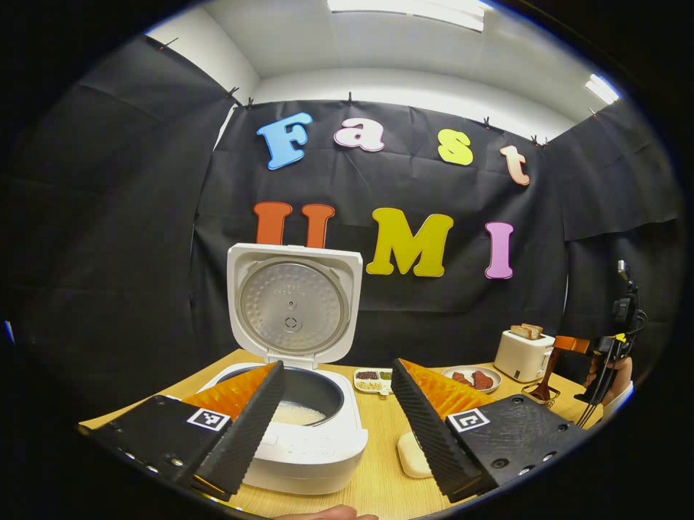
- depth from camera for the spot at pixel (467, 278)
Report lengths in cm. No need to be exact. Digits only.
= 84
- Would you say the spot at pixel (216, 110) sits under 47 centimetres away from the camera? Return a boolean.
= false
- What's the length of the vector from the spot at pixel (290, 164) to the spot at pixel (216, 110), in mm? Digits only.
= 531
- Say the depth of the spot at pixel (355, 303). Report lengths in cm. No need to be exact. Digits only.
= 36
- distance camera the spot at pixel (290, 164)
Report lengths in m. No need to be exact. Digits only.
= 0.86
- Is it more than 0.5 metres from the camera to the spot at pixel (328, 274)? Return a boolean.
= false
